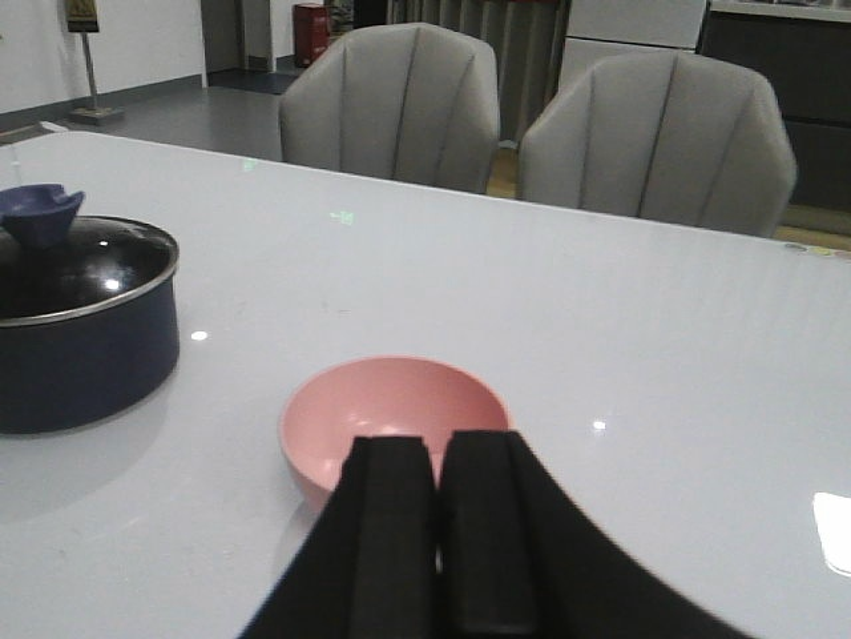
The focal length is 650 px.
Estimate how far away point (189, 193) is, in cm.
86.7
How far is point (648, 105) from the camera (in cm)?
124.9
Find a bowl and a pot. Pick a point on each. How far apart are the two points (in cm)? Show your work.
Bowl: at (374, 396), depth: about 43.4 cm
Pot: at (87, 293), depth: about 41.9 cm
Difference across the image: about 19.3 cm
Depth difference = 43.4 - 41.9 = 1.5 cm
Distance = sqrt(difference across the image^2 + depth difference^2) = sqrt(19.3^2 + 1.5^2) = 19.4 cm
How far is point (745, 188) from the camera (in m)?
1.145
